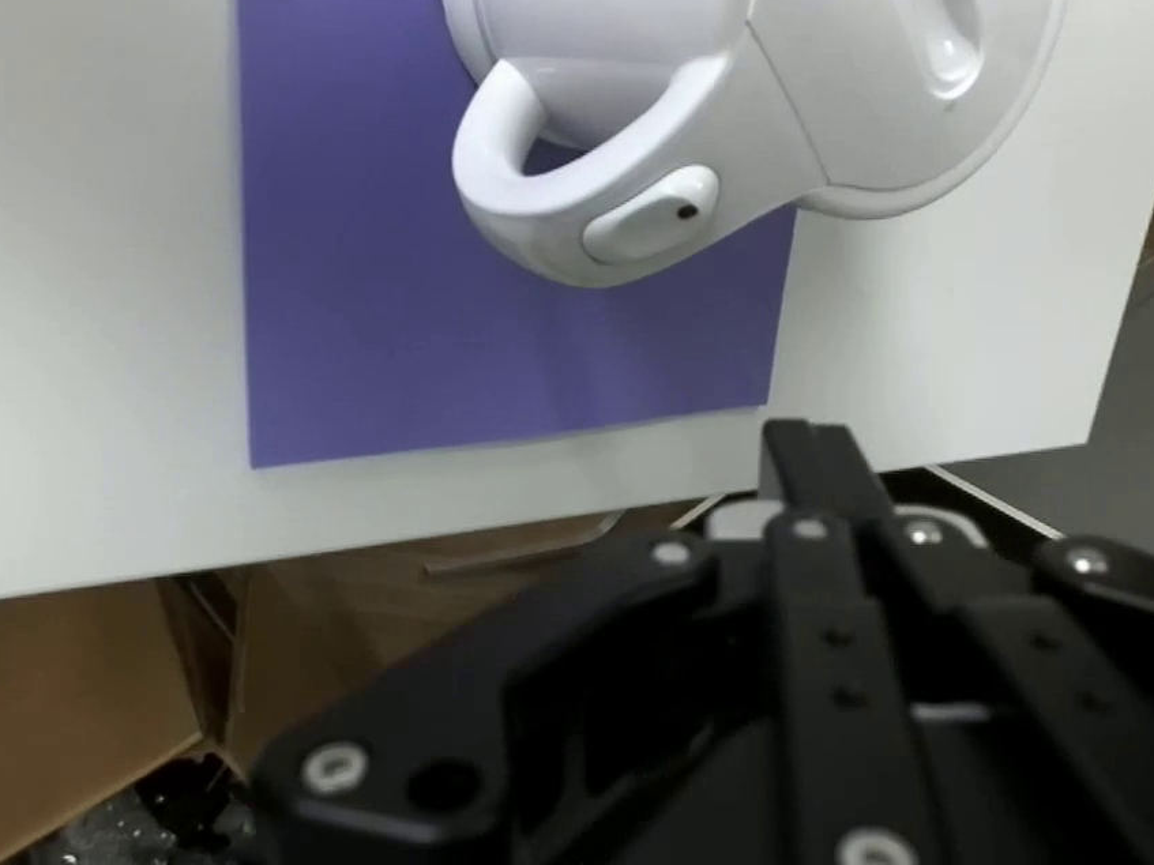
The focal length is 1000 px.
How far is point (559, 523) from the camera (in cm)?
139.4
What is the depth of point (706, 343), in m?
0.49
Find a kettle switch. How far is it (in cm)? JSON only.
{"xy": [649, 219], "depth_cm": 25.3}
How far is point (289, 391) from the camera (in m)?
0.40
